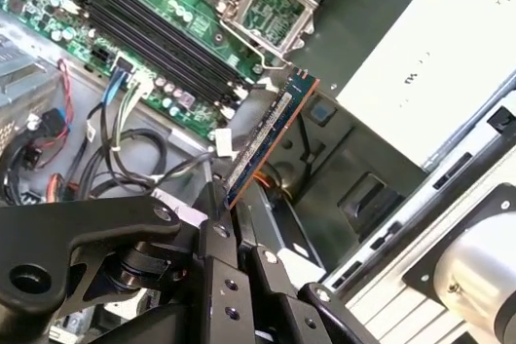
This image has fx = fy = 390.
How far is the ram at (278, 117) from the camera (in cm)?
13.6
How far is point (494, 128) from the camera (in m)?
0.220
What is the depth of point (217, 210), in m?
0.136
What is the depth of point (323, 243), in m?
0.327
